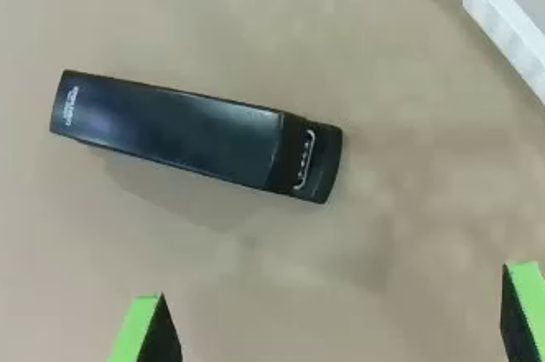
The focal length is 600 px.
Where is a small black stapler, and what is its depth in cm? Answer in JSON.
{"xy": [193, 137], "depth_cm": 20.7}
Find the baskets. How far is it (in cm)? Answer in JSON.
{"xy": [535, 38], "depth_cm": 16.2}
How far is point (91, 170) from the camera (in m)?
0.28
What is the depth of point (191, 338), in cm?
25.5
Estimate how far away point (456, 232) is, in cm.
23.3
